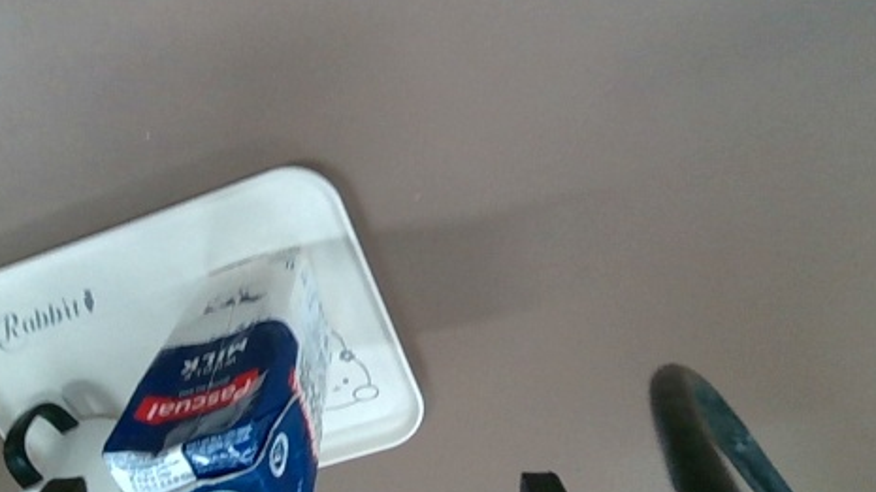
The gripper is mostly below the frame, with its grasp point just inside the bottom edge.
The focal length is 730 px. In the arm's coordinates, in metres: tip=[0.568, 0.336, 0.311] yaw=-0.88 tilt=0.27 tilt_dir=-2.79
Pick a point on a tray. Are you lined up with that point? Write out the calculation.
Tray: at (66, 325)
Where the gripper would land: (377, 131)
Gap right in the image ~ -0.215 m
Gap up in the image ~ -0.135 m
Image right, in the arm's axes = (cos(yaw), sin(yaw)) = (cos(-0.88), sin(-0.88)) = (0.637, -0.771)
Image up, in the arm's axes = (-sin(yaw), cos(yaw)) = (0.771, 0.637)
Move = gap right * image right + gap up * image up = -0.215 * (0.637, -0.771) + (-0.135) * (0.771, 0.637) = (-0.241, 0.080) m
Goal = tip + move = (0.568, 0.336) + (-0.241, 0.080) = (0.327, 0.416) m
Distance to move = sqrt((-0.241)**2 + 0.080**2) = 0.254 m
Lined up (within 0.02 m)? 0.254 >= 0.02, so no
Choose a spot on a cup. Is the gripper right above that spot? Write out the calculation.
Cup: at (70, 453)
Where the gripper would land: (377, 131)
Gap right in the image ~ -0.205 m
Gap up in the image ~ -0.211 m
Image right, in the arm's axes = (cos(yaw), sin(yaw)) = (cos(-0.88), sin(-0.88)) = (0.637, -0.771)
Image up, in the arm's axes = (-sin(yaw), cos(yaw)) = (0.771, 0.637)
Move = gap right * image right + gap up * image up = -0.205 * (0.637, -0.771) + (-0.211) * (0.771, 0.637) = (-0.293, 0.024) m
Goal = tip + move = (0.568, 0.336) + (-0.293, 0.024) = (0.275, 0.360) m
Distance to move = sqrt((-0.293)**2 + 0.024**2) = 0.294 m
Lined up (within 0.02 m)? 0.294 >= 0.02, so no
